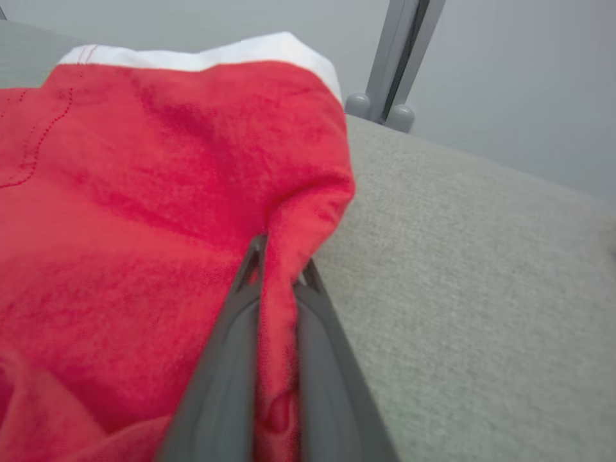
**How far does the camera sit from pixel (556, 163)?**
47.5 cm

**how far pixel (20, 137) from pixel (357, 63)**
47.1 cm

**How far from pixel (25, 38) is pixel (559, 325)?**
49.2 cm

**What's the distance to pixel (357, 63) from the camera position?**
48.4 cm

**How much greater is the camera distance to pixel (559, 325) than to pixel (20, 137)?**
3.0 cm

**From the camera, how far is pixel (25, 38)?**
28.8 cm

